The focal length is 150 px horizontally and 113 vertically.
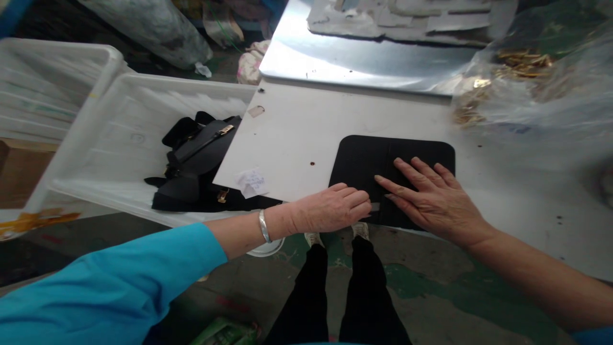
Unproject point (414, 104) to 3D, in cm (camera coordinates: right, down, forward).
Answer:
(18.8, -16.6, 27.3)

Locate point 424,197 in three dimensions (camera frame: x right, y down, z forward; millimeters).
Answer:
(160, 43, 213)

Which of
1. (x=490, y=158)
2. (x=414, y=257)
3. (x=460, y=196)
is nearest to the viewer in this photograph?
(x=460, y=196)

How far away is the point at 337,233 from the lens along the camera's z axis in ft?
3.351

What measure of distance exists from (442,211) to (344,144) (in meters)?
0.194

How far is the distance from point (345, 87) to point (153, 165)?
790mm

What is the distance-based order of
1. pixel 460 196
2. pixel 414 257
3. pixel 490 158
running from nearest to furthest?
pixel 460 196 < pixel 490 158 < pixel 414 257

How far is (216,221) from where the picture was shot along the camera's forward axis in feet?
0.629

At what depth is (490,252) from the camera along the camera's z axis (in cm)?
17.5

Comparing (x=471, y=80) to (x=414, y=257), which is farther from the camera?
(x=414, y=257)

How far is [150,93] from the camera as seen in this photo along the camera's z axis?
518 mm

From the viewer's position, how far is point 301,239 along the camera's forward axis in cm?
100.4

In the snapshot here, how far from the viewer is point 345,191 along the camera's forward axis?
224 millimetres

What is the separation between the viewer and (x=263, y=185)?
279 millimetres

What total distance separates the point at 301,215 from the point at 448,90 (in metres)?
0.373

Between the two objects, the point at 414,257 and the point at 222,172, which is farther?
the point at 414,257

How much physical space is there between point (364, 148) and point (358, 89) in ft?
0.514

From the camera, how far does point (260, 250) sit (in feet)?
1.028

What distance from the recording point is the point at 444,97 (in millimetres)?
269

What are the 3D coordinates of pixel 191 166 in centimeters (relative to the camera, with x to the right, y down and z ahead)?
(-31.8, -2.9, 41.0)

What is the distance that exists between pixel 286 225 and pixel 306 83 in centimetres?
35.7

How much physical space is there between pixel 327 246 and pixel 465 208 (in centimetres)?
97.2
